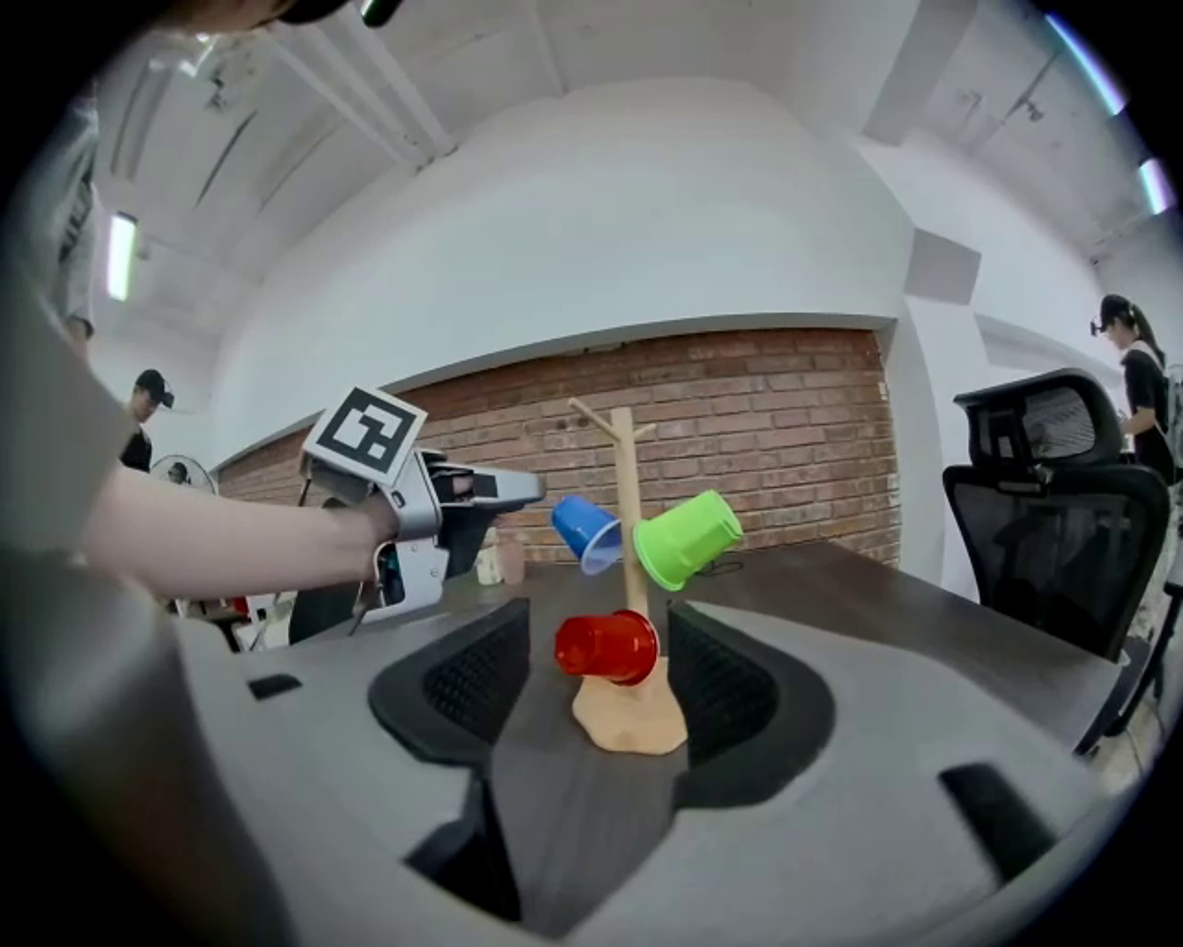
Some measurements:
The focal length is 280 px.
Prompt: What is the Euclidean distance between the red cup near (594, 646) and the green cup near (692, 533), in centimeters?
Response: 11.9 cm or so.

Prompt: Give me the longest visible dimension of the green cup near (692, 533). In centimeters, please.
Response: Roughly 8.5 cm.

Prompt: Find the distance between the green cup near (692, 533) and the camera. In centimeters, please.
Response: Estimated at 21.7 cm.

